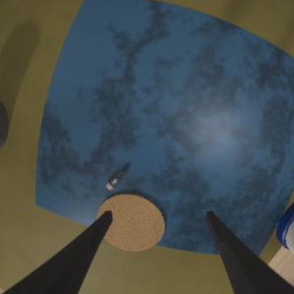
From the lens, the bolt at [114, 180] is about 19 cm away.
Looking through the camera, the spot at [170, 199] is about 20 cm away.
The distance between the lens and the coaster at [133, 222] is 21 cm.
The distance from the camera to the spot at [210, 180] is 20 cm.
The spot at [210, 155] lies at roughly 19 cm from the camera.
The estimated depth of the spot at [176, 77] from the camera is 18 cm.
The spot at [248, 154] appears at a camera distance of 19 cm.
